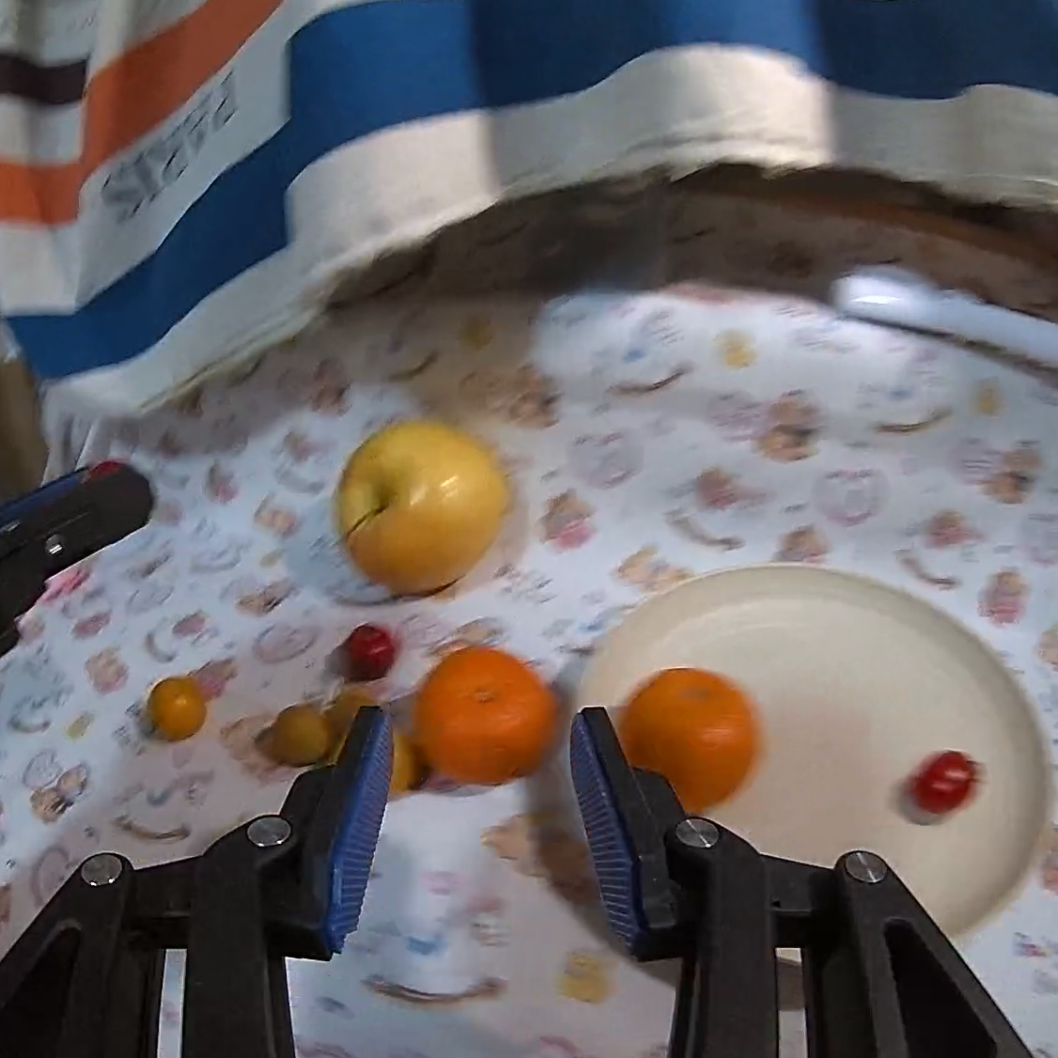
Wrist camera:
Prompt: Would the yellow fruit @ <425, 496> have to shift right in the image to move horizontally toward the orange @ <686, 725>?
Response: Yes.

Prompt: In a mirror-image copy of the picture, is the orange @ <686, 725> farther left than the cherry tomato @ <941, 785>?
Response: No.

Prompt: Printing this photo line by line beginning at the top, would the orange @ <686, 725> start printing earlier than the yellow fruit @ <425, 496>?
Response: No.

